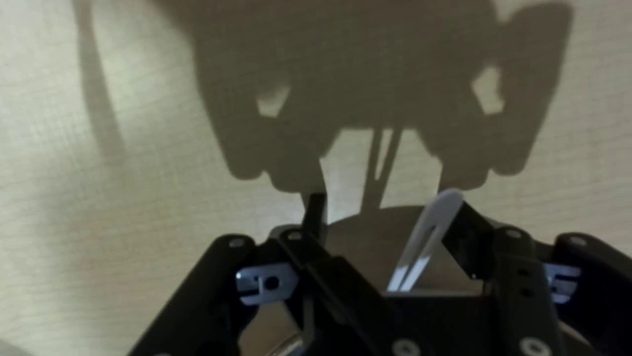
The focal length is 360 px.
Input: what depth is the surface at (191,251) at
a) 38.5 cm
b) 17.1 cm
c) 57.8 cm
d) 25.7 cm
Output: b
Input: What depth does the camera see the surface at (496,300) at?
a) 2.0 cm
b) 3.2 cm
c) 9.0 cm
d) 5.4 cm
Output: c
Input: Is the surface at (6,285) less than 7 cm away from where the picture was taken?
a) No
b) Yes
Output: a
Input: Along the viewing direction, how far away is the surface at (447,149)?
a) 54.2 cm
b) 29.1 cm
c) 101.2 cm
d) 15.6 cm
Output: d
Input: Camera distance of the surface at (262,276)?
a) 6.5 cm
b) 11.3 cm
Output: b
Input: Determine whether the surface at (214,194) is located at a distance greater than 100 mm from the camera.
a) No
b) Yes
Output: b
